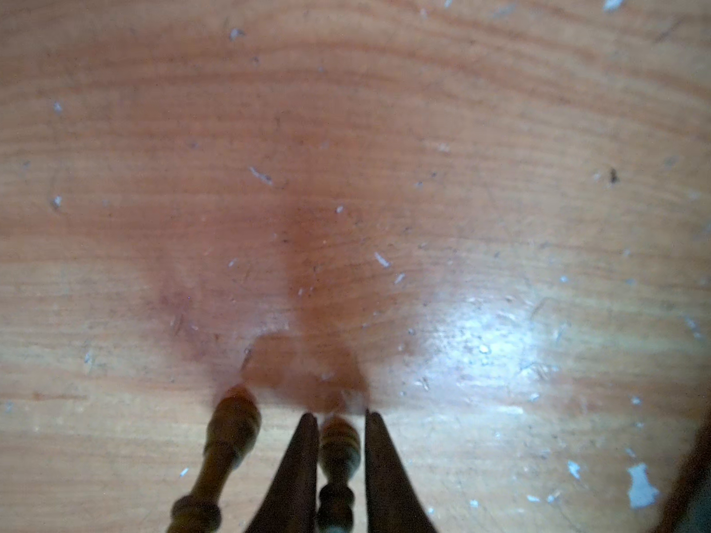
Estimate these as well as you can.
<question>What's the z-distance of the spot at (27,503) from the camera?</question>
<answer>12.1 centimetres</answer>
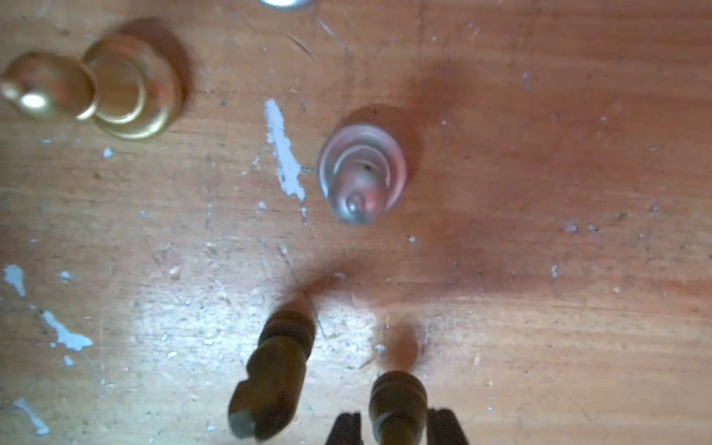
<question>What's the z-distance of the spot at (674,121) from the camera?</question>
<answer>11.0 centimetres</answer>
